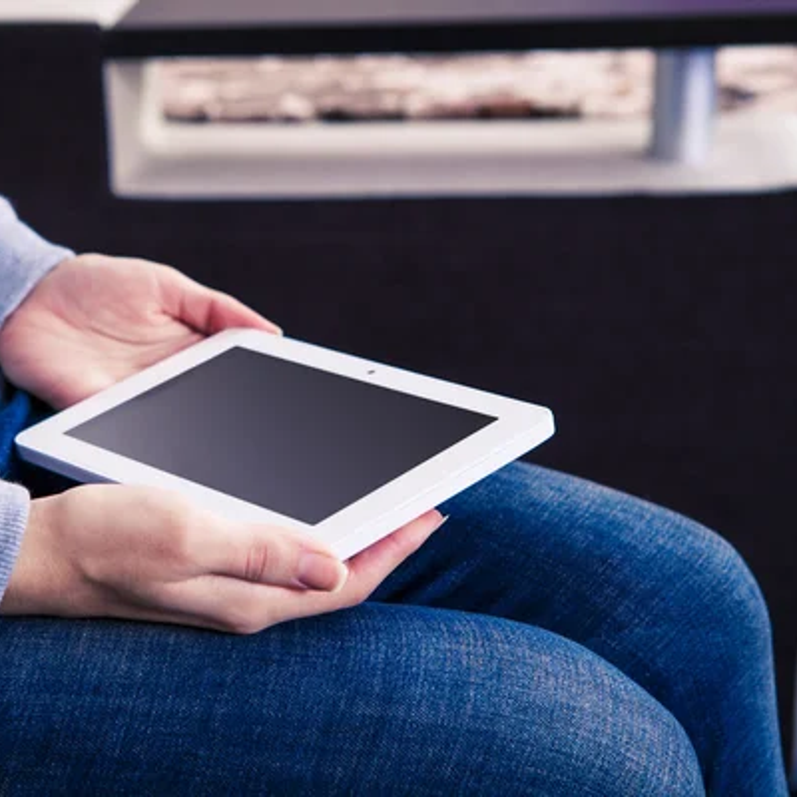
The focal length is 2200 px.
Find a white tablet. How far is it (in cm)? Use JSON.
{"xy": [289, 437], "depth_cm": 93.2}
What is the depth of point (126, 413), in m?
0.981
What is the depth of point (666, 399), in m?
1.350
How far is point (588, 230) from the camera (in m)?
1.311
